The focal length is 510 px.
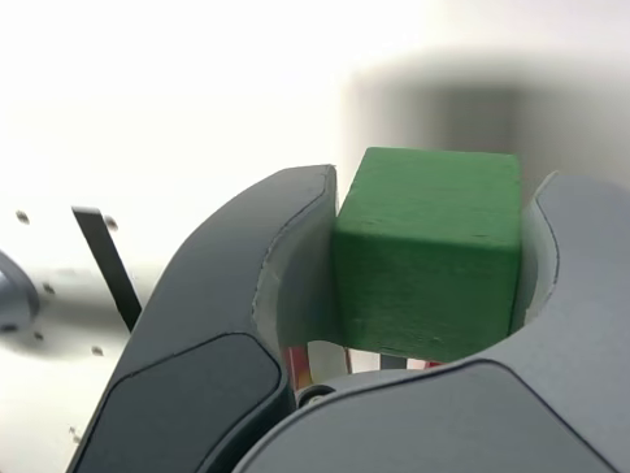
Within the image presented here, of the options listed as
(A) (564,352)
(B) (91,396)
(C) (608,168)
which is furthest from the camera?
(B) (91,396)

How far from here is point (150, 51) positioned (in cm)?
23.8

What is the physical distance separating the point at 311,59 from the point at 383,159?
0.396ft

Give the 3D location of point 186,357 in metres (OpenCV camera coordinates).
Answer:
(-0.018, 0.017, 0.074)

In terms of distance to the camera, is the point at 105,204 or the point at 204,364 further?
the point at 105,204

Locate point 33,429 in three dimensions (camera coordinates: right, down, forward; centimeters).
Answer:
(-29.5, 20.2, 54.8)

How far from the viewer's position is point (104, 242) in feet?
1.091

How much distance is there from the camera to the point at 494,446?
54 millimetres

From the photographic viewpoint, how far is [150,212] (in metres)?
0.306

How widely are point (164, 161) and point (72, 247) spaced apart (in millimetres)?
112

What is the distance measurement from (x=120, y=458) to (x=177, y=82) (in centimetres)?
21.3

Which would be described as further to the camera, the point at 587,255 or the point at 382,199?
the point at 382,199

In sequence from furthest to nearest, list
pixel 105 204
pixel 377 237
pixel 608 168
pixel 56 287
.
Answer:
1. pixel 56 287
2. pixel 105 204
3. pixel 608 168
4. pixel 377 237

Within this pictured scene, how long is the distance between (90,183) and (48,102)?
0.170 ft

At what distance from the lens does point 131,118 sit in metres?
0.265

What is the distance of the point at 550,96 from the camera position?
209 mm

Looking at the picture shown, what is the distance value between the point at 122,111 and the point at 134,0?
0.060m

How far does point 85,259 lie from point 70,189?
6.0 centimetres

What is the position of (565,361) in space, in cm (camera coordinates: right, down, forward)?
(3.1, 1.5, 6.1)

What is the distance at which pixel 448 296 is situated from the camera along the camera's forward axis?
104 millimetres

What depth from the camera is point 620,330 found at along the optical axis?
63 millimetres

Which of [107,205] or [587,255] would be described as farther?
[107,205]

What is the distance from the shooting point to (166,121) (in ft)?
0.859
